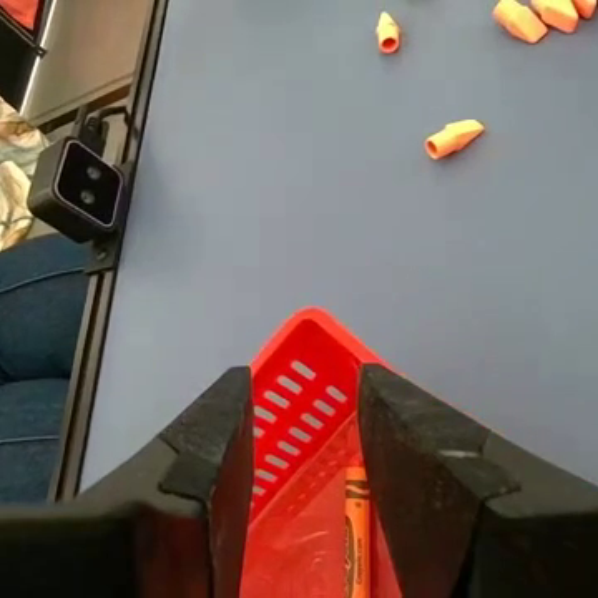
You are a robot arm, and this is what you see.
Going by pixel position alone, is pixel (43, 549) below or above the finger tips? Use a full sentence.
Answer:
Pixel (43, 549) appears below the finger tips in the camera image.
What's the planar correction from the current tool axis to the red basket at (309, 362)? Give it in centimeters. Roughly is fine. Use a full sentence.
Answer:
The gripper should go 1 centimeter to the right and 3 centimeters down.
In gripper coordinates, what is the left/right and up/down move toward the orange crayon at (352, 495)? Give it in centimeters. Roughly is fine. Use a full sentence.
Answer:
Move the gripper 2 centimeters to the right and 8 centimeters down.
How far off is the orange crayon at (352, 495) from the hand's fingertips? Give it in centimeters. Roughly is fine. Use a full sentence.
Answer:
The separation between the fingertips and the orange crayon at (352, 495) measures 10 centimeters.
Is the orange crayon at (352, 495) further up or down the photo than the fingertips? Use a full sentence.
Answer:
The orange crayon at (352, 495) is further down in the photo.
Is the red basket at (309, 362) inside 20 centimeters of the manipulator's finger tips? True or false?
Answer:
true
